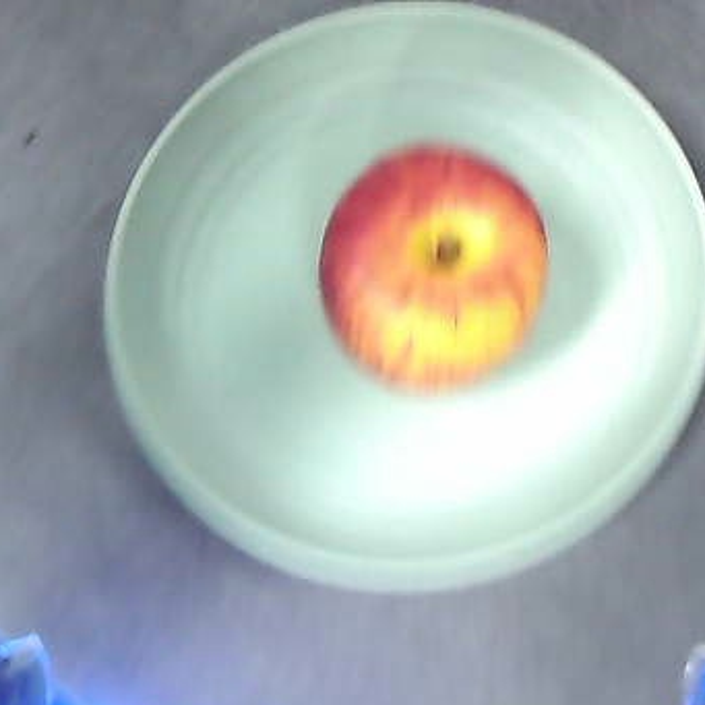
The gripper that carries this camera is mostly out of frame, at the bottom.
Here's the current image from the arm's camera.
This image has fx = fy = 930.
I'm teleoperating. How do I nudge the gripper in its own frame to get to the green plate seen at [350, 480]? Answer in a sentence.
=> The gripper should go 0.008 m to the left, 0.041 m down and 0.188 m forward.
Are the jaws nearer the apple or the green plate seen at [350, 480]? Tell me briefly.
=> The apple sits closer.
